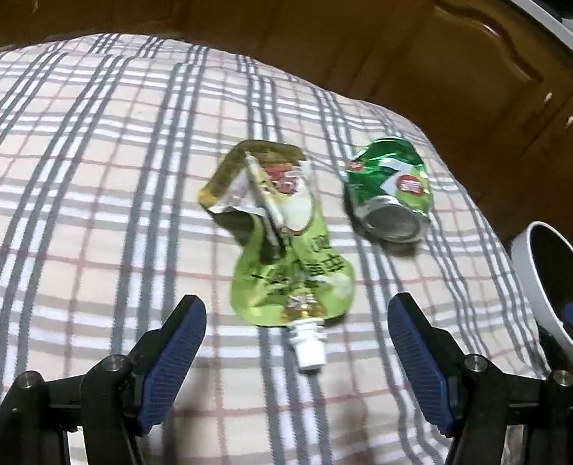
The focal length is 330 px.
1. Given 3000 millimetres, is the spot at (176,26) nearer the camera than that? (yes/no)
Yes
2. From this vantage point, how far off is the spot at (538,61) in millimetres?
461 millimetres
3. Is the spot at (231,306) more remote from the camera than the spot at (438,334)? (yes/no)
Yes
4. Estimate, in the real 3D scene, the distance from the spot at (438,334) to the spot at (306,231). I need it in millimetres.
123 millimetres
5. Distance of the spot at (365,194) relative to the spot at (538,61) in millimetres?
611 millimetres
6. The spot at (365,194) vs the spot at (306,231): is the first one nearer the camera? (yes/no)
No
